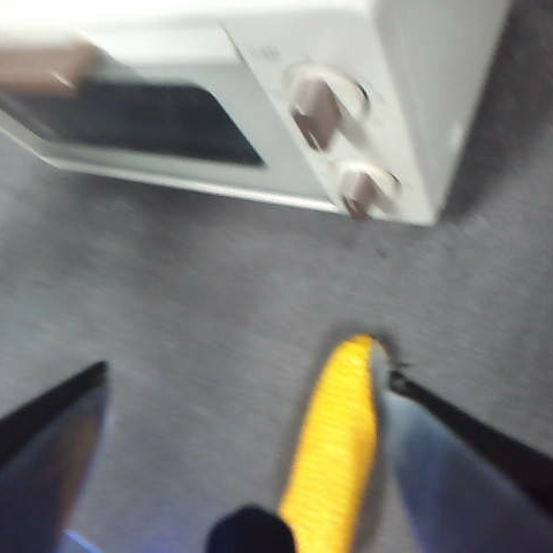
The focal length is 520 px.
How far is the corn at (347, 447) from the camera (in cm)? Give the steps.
Actual size: about 4.6 cm
Endpoints: (299, 434), (377, 456)
Size in pixels = sqrt((377 - 299)^2 + (456 - 434)^2) = 81 px
Depth = focal length * actual size / size in pixels = 520 * 4.6 / 81 = 29.5 cm
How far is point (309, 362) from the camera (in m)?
0.34
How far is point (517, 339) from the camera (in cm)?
29.7
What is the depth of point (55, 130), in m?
0.41
